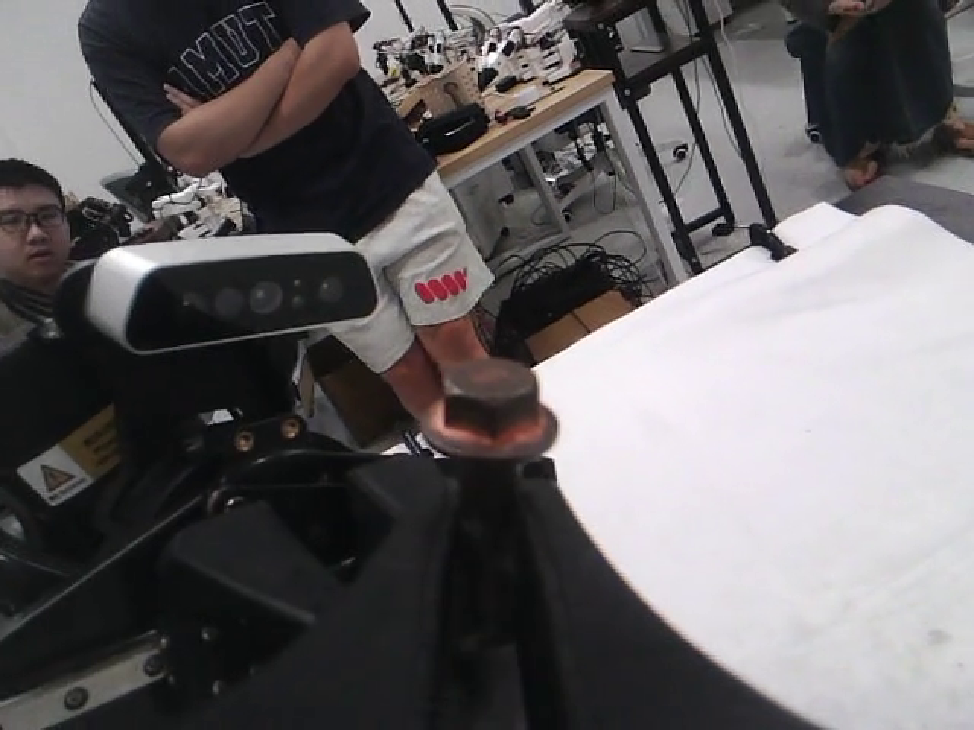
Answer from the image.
The bolt at <492, 394> measures 12 mm across.
The distance separating the sleeve at <124, 75> and the bolt at <492, 394> is roughly 1286 mm.
From where the picture was taken, the bolt at <492, 394> is about 99 mm away.
As far as I can tell, the sleeve at <124, 75> is 1177 mm from the camera.
